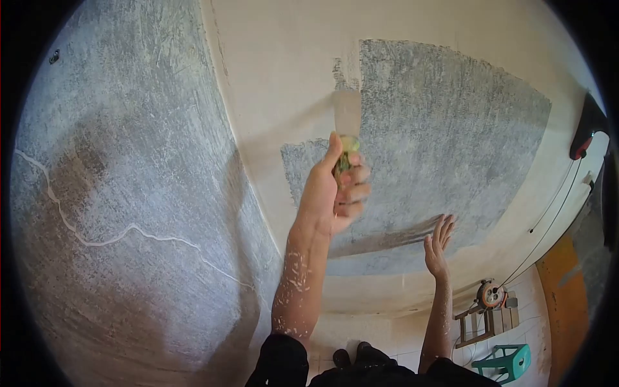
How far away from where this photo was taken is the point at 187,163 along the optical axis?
218mm

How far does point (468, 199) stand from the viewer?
1.262 ft

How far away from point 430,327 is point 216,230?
0.537 metres

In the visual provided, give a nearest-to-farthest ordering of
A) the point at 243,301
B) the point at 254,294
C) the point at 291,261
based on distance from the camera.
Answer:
1. the point at 291,261
2. the point at 243,301
3. the point at 254,294

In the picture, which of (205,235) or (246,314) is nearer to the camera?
(205,235)

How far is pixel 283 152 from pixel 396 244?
414 millimetres

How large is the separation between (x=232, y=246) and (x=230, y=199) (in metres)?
0.086

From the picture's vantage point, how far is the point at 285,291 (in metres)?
0.290

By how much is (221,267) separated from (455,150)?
1.567 feet

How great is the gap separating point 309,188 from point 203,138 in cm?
17.2

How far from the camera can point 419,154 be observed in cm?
32.4

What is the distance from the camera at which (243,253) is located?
37.8cm

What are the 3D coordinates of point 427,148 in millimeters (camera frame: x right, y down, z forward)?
(208, -97, 313)

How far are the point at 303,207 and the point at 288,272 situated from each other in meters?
0.110

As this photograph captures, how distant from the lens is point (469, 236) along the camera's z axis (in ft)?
1.633

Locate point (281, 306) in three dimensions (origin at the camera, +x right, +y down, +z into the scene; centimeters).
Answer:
(-5.5, 17.6, 29.6)

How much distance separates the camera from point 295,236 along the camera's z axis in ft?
0.828

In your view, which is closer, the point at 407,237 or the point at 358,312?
the point at 407,237

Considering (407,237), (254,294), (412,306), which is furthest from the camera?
(412,306)

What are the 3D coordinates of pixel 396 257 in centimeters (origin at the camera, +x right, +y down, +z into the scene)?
(26.9, 18.5, 59.0)

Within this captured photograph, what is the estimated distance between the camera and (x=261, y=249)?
1.554 feet

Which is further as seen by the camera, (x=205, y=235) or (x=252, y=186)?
(x=252, y=186)

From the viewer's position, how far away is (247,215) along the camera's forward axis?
399mm
